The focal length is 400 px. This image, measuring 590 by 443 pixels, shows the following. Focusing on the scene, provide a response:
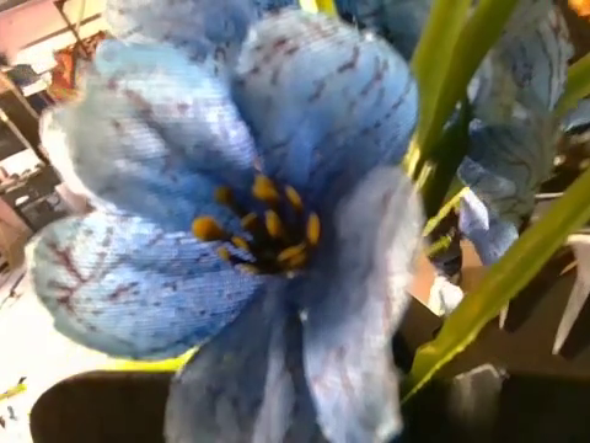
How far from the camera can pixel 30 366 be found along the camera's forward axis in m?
2.534

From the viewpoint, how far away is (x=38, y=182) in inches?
112.18

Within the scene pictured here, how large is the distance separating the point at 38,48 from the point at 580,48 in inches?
182.37

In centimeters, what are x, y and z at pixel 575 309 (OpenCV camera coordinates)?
(18.1, 5.7, 24.0)

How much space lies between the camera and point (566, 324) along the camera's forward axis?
246 millimetres

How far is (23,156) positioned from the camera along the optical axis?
2766 mm

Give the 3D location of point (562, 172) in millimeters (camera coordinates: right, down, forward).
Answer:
(175, -32, 247)

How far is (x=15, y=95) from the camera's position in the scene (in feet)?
8.542

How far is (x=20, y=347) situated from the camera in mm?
2796

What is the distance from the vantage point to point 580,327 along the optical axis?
0.241 metres

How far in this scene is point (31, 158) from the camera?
109.23 inches

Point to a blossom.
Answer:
(237, 222)
